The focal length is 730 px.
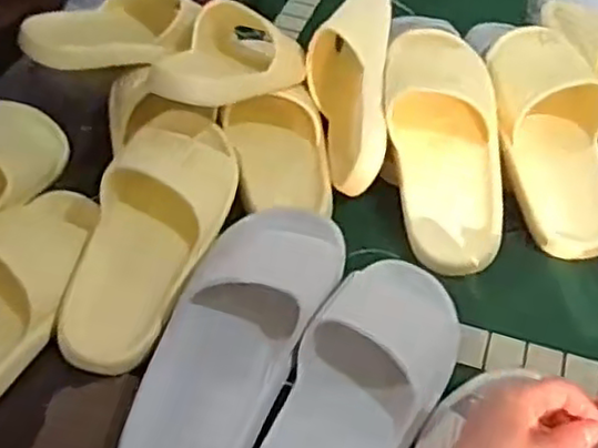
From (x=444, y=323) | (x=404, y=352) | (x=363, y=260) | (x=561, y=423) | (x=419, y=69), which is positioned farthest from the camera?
(x=419, y=69)

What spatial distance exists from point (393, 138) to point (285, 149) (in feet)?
0.383

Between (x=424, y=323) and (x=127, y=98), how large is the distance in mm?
380

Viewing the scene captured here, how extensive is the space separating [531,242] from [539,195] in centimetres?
4.4

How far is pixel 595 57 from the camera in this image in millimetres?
764

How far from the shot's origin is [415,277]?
0.604 metres

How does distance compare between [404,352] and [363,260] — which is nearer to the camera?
[404,352]

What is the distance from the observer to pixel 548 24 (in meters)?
0.819

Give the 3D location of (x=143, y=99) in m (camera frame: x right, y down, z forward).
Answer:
(-0.151, -0.122, 0.723)

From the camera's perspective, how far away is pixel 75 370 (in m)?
0.572

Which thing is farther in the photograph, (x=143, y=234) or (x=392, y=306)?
(x=143, y=234)

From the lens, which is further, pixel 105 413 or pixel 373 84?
pixel 373 84

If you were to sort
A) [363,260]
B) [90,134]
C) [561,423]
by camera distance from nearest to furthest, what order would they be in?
[561,423]
[363,260]
[90,134]

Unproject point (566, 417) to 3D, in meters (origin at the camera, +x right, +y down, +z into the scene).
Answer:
(0.174, 0.126, 0.470)

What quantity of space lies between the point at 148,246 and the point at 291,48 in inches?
10.10

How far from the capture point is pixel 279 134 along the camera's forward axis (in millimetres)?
757

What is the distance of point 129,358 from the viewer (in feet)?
1.901

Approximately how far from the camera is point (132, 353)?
58.1 centimetres

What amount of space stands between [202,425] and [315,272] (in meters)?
0.155

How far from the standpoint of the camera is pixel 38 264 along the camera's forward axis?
663 mm

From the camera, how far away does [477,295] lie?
0.632m

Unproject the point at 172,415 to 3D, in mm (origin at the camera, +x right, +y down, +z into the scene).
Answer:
(-91, 139, 534)

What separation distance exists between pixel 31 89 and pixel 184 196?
271 millimetres
